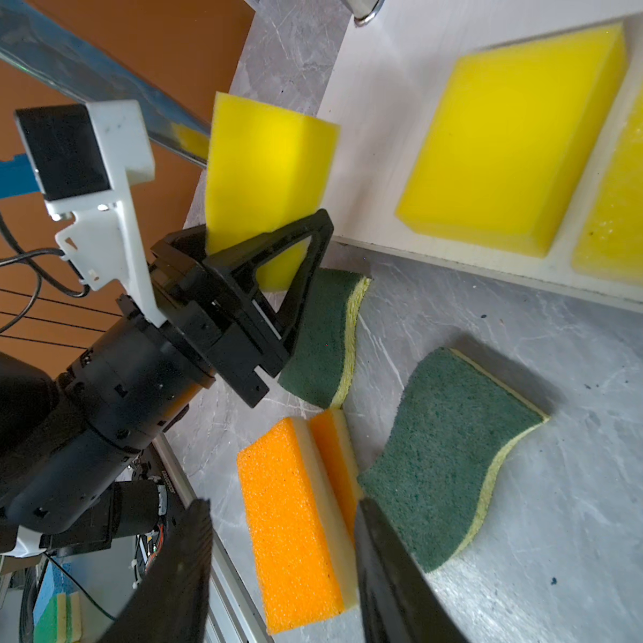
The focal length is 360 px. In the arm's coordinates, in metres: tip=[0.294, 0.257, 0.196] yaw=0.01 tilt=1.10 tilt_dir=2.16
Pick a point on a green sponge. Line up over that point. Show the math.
Green sponge: pixel (462, 420)
Going straight down, the gripper lands at: (513, 485)
Offset right in the picture ≈ -0.014 m
Offset up in the picture ≈ 0.033 m
Picture right, in the arm's axes = (cos(yaw), sin(yaw)) = (cos(0.01), sin(0.01)) = (1.000, 0.010)
Picture up, in the arm's axes = (-sin(yaw), cos(yaw)) = (-0.010, 1.000)
Move = offset right × picture right + offset up × picture up = -0.014 × (1.000, 0.010) + 0.033 × (-0.010, 1.000) = (-0.014, 0.033) m
New position = tip + move = (0.294, 0.257) + (-0.014, 0.033) = (0.280, 0.290) m
Distance to move = √((-0.014)² + 0.033²) = 0.036 m
Already lined up (within 0.02 m)? 0.036 ≥ 0.02, so no
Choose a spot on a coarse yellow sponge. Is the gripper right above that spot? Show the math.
Coarse yellow sponge: pixel (526, 99)
Going straight down, the gripper lands at: (513, 485)
Offset right in the picture ≈ 0.066 m
Offset up in the picture ≈ 0.153 m
Picture right, in the arm's axes = (cos(yaw), sin(yaw)) = (cos(0.01), sin(0.01)) = (1.000, 0.010)
Picture up, in the arm's axes = (-sin(yaw), cos(yaw)) = (-0.010, 1.000)
Move = offset right × picture right + offset up × picture up = 0.066 × (1.000, 0.010) + 0.153 × (-0.010, 1.000) = (0.064, 0.154) m
New position = tip + move = (0.294, 0.257) + (0.064, 0.154) = (0.358, 0.411) m
Distance to move = √(0.064² + 0.154²) = 0.167 m
Lined up (within 0.02 m)? 0.167 ≥ 0.02, so no
